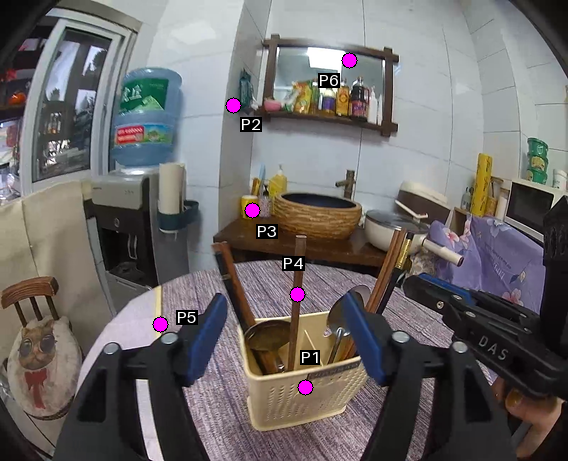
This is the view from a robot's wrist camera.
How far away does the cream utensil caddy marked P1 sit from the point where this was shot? 16.1cm.
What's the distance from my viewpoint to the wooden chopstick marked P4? 15.8cm.
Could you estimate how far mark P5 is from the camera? 34.4cm.
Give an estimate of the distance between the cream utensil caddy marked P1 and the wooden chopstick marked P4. 9.1cm.
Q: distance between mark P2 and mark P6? 74.0cm.
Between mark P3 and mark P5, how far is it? 79.8cm.
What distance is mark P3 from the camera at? 107.8cm.
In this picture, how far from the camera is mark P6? 88.0cm.
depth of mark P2 78.0cm.
